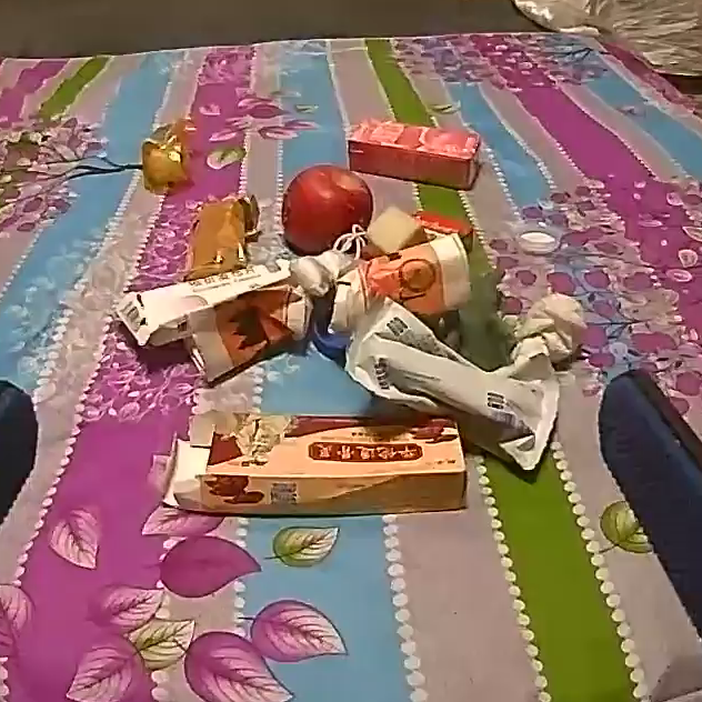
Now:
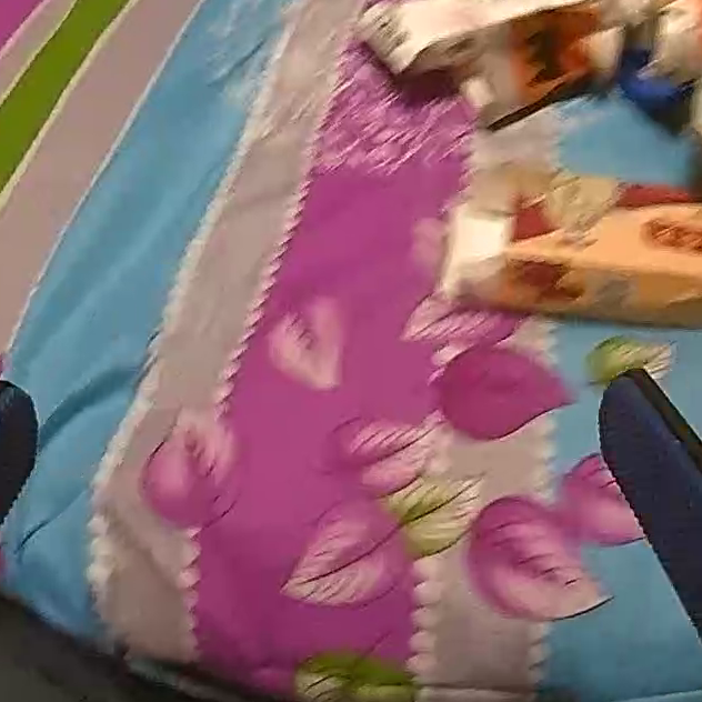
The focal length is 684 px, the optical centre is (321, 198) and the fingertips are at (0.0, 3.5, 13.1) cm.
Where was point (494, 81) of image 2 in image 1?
[204, 352]
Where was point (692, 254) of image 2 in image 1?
[347, 463]
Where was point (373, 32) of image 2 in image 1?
[126, 315]
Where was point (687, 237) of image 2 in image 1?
[342, 451]
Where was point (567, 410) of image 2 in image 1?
[255, 575]
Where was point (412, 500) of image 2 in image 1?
[146, 635]
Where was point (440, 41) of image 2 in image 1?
[169, 323]
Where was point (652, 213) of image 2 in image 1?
[316, 437]
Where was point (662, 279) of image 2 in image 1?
[321, 483]
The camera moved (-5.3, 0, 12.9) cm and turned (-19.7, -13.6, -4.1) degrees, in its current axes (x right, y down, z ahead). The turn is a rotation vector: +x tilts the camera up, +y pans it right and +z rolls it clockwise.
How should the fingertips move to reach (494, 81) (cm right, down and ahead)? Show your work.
In image 1: (204, 352)
Lens distortion: too large to triangulate
Estimated depth ≈ 31.7 cm
Right of the camera ≈ 8.3 cm
Down from the camera ≈ -5.6 cm
Offset = (right, down, depth) − fingertips = (8.3, -5.6, 31.7) − (0.0, 3.5, 13.1) = (8.3, -9.1, 18.6) cm
Between the fingers? no
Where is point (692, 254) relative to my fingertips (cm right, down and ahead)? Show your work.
In image 1: (347, 463)
Lens distortion: too large to triangulate
Estimated depth ≈ 24.5 cm
Right of the camera ≈ 14.9 cm
Down from the camera ≈ 2.3 cm
Offset = (right, down, depth) − fingertips = (14.9, 2.3, 24.5) − (0.0, 3.5, 13.1) = (14.9, -1.2, 11.4) cm
Between the fingers? no
